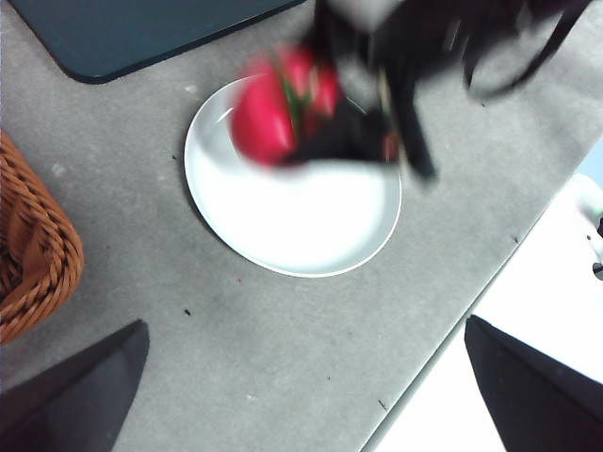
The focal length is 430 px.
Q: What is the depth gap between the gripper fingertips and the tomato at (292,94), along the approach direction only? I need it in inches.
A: ~5.8 inches
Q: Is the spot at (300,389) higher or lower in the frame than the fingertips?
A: lower
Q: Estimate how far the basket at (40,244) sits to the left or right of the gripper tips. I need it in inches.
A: left: 5.7 inches
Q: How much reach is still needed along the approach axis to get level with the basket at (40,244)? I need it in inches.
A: ~4.3 inches
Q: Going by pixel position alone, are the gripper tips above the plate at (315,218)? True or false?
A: false
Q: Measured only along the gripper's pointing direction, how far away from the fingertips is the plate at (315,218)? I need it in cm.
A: ~23.3 centimetres
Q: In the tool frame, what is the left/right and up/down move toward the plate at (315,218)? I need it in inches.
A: right: 0.2 inches, down: 1.9 inches
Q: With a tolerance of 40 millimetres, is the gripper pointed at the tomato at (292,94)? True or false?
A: false
